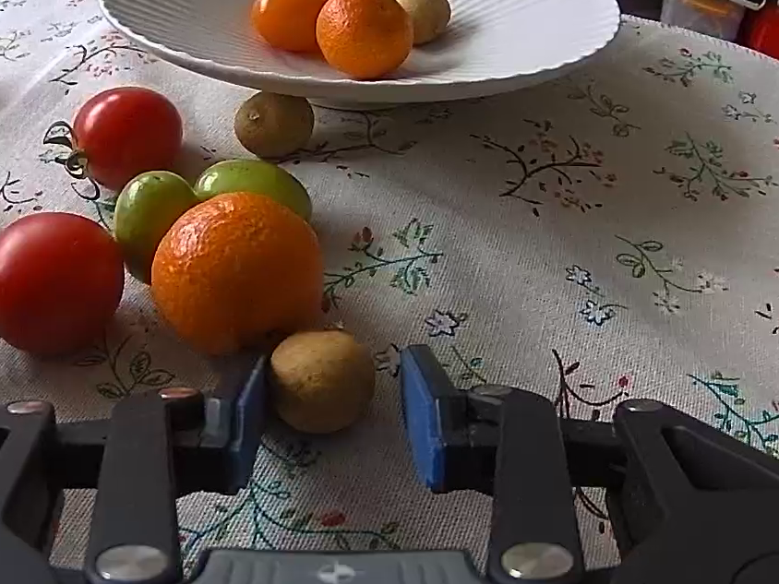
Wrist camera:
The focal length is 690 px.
**To guide a person at the camera from the big orange at (238, 268) to the red tomato at (49, 281), do I say go left or right?**
left

**Two claims: the red tomato at (49, 281) is to the left of the big orange at (238, 268), or the red tomato at (49, 281) is to the right of the big orange at (238, 268), from the camera's view. Which direction appears in the true claim: right or left?**
left

**If the two vertical halves of the frame changed places, would the green fruit at (156, 197) be found to the left of the centre line?**
no

**Which way should the gripper drift, right or left, to steer clear of the green fruit at (156, 197)?**
right

**In a list sorted by increasing x-coordinate, would an object exactly at the image centre come after or before the white bowl at (531, 15)?**
before

